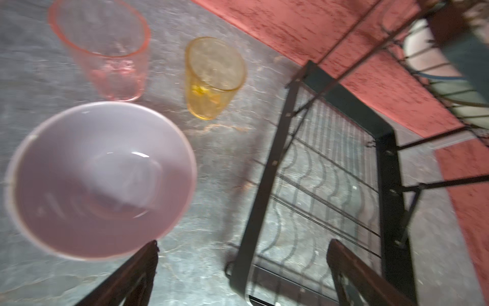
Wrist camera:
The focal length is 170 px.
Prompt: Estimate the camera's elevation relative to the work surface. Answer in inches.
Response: The camera is at 10.2 inches.

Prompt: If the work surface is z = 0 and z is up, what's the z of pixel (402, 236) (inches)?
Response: It's 2.3 inches up.

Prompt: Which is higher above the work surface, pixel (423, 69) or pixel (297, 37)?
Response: Pixel (423, 69) is higher.

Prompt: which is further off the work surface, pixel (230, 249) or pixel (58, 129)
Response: Pixel (58, 129) is higher.

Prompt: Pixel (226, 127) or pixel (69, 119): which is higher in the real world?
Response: It's pixel (69, 119).

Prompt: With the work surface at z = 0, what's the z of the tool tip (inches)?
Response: The tips are 6.3 inches up.

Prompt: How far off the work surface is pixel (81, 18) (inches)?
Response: It's 3.0 inches up.

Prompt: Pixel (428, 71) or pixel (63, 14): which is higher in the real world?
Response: It's pixel (428, 71).

